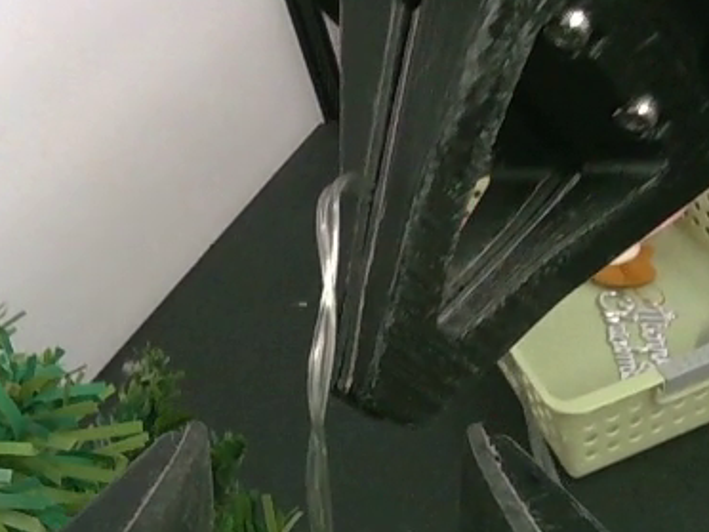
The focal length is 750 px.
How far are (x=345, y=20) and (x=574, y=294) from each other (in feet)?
1.642

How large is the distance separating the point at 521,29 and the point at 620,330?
489 mm

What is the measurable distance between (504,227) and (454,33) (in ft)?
0.136

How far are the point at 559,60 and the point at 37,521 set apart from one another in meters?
0.114

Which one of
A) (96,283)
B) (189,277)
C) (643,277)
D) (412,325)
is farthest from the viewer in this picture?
(189,277)

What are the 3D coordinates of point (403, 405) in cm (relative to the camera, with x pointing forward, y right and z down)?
(11.6, 0.7, 2.1)

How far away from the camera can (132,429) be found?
0.142m

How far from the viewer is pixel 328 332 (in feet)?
0.391

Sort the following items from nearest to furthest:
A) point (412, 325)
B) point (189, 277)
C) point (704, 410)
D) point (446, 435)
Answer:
point (412, 325) < point (704, 410) < point (446, 435) < point (189, 277)

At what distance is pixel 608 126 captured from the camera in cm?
12.7

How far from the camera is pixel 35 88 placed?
0.609 meters

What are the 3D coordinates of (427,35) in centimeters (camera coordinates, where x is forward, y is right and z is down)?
(11.1, 1.1, -3.5)

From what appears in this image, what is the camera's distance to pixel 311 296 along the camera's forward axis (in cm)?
68.7

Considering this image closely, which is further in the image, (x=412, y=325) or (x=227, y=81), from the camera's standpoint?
(x=227, y=81)

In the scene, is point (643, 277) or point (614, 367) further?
point (643, 277)

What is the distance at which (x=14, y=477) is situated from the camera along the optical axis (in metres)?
0.126

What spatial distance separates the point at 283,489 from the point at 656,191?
0.450 meters

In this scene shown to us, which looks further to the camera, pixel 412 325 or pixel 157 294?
pixel 157 294

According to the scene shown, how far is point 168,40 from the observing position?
732 millimetres

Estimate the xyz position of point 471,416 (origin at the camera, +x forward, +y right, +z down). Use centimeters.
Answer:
(53.8, 8.2, 10.5)

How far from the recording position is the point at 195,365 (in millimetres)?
657

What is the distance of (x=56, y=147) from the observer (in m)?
0.634

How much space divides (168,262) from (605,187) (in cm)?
68.2
